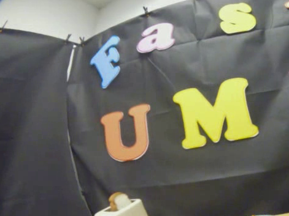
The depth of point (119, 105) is 1092 millimetres.
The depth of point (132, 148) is 1002 millimetres.
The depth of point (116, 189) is 1007 millimetres.
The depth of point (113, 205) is 644 millimetres.
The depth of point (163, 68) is 1021 millimetres.
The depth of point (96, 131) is 1135 millimetres.
